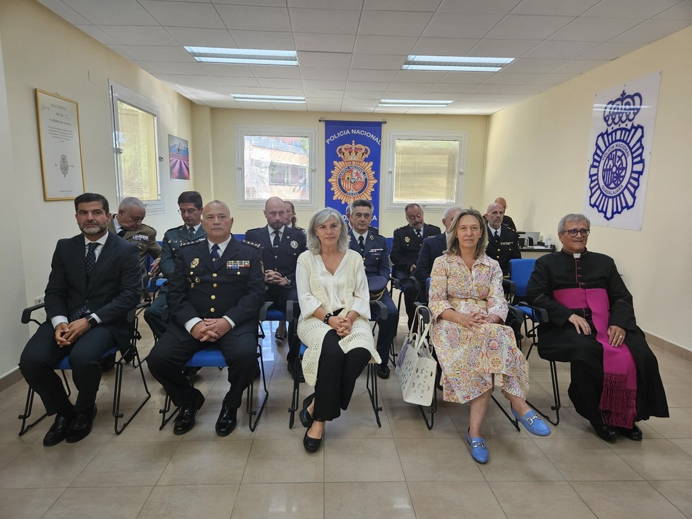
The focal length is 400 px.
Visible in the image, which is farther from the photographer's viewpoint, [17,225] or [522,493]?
[17,225]

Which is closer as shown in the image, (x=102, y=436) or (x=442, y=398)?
(x=102, y=436)

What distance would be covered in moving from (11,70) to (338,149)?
19.1 ft

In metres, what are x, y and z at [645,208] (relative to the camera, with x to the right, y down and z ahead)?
(3.20, -0.54, 4.26)

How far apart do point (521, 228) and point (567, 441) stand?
5087 millimetres

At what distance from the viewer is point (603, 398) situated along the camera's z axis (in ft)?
8.17

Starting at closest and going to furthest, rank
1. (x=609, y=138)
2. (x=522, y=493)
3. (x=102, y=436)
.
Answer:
(x=522, y=493) → (x=102, y=436) → (x=609, y=138)

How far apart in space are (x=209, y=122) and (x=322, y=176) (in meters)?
2.50

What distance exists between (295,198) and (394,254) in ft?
15.2

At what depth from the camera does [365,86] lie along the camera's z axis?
20.2 ft

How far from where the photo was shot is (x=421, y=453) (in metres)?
2.38

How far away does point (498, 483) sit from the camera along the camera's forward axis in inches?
83.6

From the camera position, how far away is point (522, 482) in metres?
2.13

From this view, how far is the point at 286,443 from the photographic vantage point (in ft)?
8.03

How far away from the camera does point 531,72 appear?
5.25m

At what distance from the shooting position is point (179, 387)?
100 inches

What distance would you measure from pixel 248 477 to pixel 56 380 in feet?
4.39

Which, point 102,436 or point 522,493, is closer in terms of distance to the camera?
point 522,493

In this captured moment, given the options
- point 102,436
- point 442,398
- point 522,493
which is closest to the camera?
point 522,493

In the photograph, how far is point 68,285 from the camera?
2684 millimetres

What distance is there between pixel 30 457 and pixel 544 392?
3.46m

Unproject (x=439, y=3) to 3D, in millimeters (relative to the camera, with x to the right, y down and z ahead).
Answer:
(796, -2176, 3393)

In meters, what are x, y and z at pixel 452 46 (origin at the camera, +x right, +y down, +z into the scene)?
(1.17, -2.33, 4.38)
